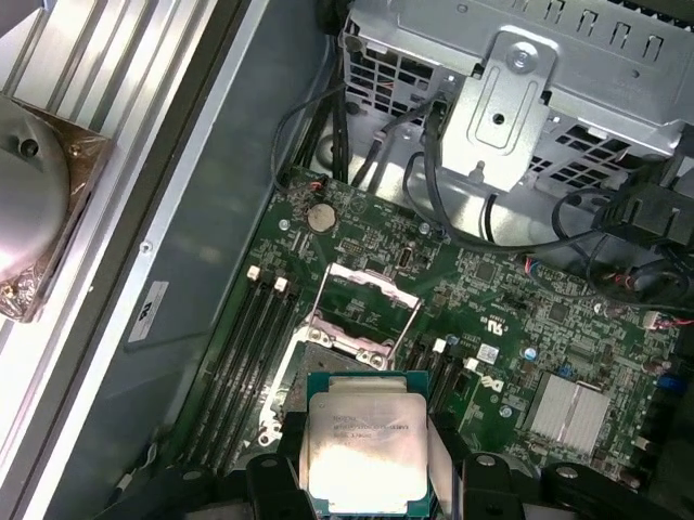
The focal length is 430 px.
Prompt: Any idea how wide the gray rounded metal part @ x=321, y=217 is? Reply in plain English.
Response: Edge to edge, the gray rounded metal part @ x=321, y=217 spans 0.020 m.

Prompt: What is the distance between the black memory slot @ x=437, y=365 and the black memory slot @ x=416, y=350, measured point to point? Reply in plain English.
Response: The direct distance between the black memory slot @ x=437, y=365 and the black memory slot @ x=416, y=350 works out to 0.018 m.

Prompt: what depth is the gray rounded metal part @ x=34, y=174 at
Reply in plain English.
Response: The camera is separated from the gray rounded metal part @ x=34, y=174 by 0.302 m.

